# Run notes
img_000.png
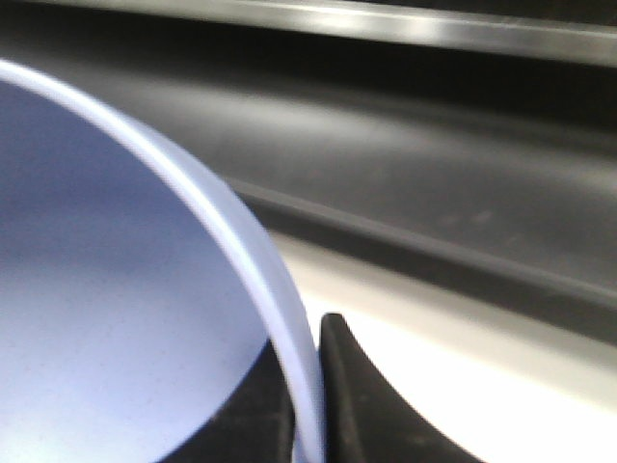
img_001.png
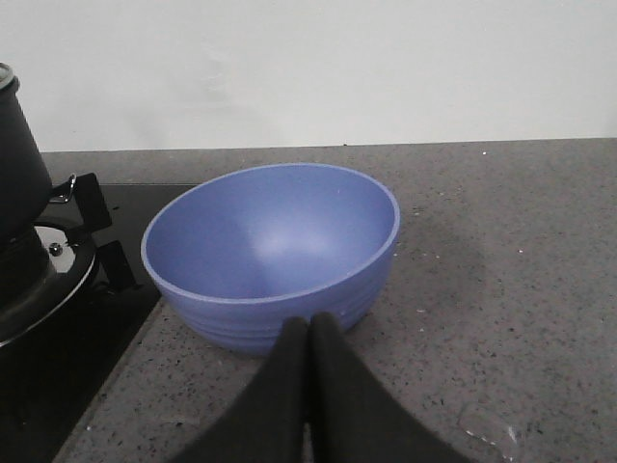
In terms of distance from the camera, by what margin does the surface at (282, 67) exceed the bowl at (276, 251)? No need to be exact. 166 millimeters
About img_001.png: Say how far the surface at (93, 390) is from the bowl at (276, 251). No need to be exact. 143 millimeters
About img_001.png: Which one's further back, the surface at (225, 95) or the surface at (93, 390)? the surface at (225, 95)
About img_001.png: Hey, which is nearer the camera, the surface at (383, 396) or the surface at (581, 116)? the surface at (383, 396)
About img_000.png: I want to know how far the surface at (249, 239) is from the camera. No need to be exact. 90 millimeters
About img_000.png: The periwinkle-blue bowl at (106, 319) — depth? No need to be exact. 157 millimeters
